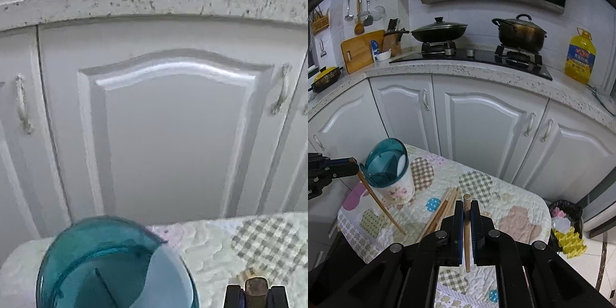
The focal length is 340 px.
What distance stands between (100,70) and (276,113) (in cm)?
33.7

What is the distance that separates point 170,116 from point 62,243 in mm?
389

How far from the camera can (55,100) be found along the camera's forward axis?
1.794ft

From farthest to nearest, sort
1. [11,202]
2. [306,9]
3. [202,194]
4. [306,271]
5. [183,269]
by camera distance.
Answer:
1. [202,194]
2. [11,202]
3. [306,9]
4. [306,271]
5. [183,269]

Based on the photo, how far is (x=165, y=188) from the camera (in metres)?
0.714

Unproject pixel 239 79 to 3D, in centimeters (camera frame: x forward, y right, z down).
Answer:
(56.8, 14.1, -13.1)

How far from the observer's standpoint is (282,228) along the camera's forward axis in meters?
0.427

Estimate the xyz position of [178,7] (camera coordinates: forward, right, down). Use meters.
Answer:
(0.452, 0.023, -0.208)

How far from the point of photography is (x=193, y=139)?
0.642m

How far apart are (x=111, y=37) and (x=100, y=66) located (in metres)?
0.051

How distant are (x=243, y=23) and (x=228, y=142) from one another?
0.244 m

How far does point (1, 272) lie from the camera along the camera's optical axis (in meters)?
0.390

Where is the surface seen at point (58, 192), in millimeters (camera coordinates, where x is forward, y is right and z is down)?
(675, -198, 70)

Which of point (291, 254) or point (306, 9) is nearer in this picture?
point (291, 254)

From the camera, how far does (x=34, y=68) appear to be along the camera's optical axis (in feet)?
1.654

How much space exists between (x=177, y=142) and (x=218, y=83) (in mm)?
139

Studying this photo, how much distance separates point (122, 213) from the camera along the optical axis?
0.741 metres

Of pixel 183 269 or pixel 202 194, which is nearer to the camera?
pixel 183 269

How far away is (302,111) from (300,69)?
0.100 meters

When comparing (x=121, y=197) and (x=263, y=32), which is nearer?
(x=263, y=32)

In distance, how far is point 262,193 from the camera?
2.514 feet

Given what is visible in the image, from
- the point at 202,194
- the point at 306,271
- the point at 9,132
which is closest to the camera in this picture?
the point at 306,271

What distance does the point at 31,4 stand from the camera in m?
0.419
